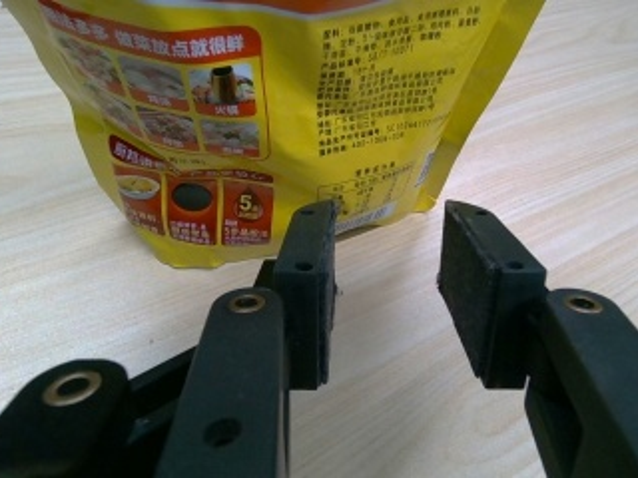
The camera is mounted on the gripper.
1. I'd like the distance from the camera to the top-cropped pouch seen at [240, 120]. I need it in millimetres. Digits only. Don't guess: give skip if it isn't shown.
112
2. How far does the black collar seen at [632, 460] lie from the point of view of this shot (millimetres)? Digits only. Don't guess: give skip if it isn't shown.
skip
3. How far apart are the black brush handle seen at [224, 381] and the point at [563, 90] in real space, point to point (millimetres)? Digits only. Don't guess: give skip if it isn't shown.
skip
